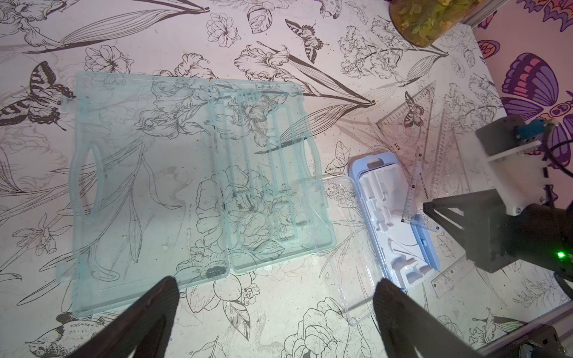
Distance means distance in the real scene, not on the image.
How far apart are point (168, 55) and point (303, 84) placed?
0.217 metres

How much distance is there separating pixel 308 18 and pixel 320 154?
0.912ft

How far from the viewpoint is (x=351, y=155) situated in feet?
1.149

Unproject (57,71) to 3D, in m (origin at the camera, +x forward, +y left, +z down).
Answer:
(0.249, 0.273, -0.122)

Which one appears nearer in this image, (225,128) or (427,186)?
(225,128)

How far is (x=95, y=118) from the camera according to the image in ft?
0.815

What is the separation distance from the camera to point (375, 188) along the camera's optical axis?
1.114ft

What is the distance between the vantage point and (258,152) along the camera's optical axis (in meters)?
0.300

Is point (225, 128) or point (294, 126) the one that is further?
point (294, 126)

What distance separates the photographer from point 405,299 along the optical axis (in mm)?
76

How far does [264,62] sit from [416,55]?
39.5cm

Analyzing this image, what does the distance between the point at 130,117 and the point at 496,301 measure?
659 mm

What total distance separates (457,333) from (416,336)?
39.7 centimetres

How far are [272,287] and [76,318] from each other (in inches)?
7.96

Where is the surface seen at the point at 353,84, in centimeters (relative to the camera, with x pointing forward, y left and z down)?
(39.6, -15.1, -16.8)

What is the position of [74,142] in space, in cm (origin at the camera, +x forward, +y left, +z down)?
(23.6, 23.7, -3.6)

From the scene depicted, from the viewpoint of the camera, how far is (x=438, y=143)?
426 mm

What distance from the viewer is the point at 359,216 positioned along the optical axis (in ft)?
1.051

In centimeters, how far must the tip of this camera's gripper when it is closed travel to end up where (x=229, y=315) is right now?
18.5

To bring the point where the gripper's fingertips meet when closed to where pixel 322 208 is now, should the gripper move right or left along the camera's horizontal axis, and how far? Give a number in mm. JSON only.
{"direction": "right", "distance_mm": 69}

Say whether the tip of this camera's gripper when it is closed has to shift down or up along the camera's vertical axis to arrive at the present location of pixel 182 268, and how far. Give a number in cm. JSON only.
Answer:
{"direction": "down", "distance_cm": 5.2}

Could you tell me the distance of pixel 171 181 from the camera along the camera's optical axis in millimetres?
255

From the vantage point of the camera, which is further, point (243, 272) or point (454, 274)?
point (454, 274)

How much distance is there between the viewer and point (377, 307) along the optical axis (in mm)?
91

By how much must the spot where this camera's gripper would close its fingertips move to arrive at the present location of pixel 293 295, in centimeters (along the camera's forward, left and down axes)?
(16.8, -2.2, 9.7)

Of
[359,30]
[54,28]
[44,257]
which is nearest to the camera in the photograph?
[44,257]

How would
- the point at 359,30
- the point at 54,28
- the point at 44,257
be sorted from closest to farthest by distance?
the point at 44,257 < the point at 54,28 < the point at 359,30
